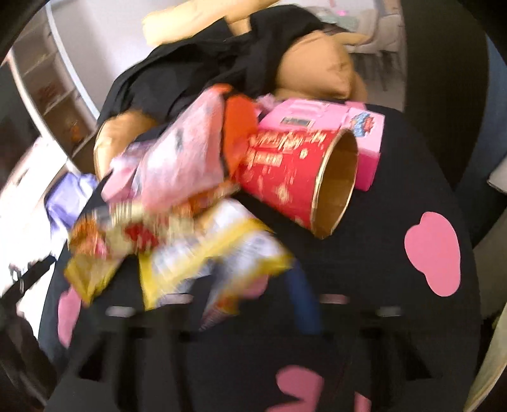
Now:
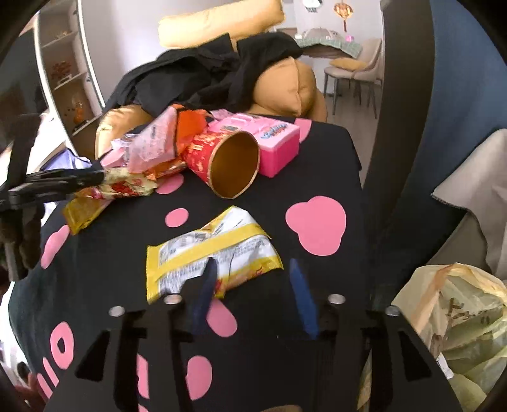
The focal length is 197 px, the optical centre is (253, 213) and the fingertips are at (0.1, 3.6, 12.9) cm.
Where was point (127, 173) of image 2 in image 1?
[144, 211]
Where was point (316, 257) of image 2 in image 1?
[445, 300]
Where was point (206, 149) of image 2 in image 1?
[294, 163]
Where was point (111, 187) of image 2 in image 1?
[122, 236]
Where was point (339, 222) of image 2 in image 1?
[452, 245]
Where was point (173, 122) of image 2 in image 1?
[217, 119]
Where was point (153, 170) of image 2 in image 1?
[188, 203]
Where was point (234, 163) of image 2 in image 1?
[331, 181]
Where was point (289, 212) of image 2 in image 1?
[407, 243]
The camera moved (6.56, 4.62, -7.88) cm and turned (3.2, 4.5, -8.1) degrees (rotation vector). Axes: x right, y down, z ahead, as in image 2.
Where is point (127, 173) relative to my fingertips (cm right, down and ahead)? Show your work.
In image 1: (144, 211)
Lens distortion: too large to triangulate
Depth by eye ≈ 22.6 cm
Right of the camera ≈ -17.3 cm
Down from the camera ≈ -5.4 cm
Offset = (right, down, depth) − fingertips = (-17.3, -5.4, 22.6) − (0.1, 3.6, 12.9) = (-17.4, -9.0, 9.7) cm
Between the fingers? no
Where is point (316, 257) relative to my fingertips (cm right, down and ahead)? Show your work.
In image 1: (445, 300)
Lens distortion: too large to triangulate
Depth by eye ≈ 16.3 cm
Right of the camera ≈ 5.5 cm
Down from the camera ≈ 3.9 cm
Offset = (right, down, depth) − fingertips = (5.5, 3.9, 16.3) − (0.1, 3.6, 12.9) = (5.4, 0.3, 3.4) cm
Between the fingers? no
